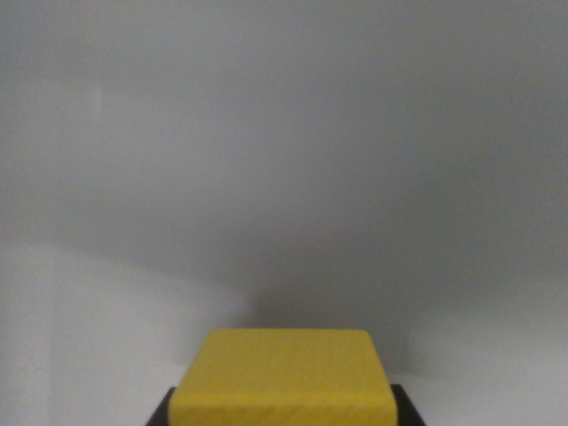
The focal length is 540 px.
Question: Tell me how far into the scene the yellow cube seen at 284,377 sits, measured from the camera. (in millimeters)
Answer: 114 millimeters.

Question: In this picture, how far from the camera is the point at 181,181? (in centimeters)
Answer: Approximately 15.8 centimeters.

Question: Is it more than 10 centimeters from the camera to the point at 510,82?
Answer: yes

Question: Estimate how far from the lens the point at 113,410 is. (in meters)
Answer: Maybe 0.167 meters.

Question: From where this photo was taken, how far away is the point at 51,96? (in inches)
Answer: Somewhere near 6.2 inches.

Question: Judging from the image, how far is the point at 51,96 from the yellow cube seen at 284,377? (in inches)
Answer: Best guess: 4.1 inches.

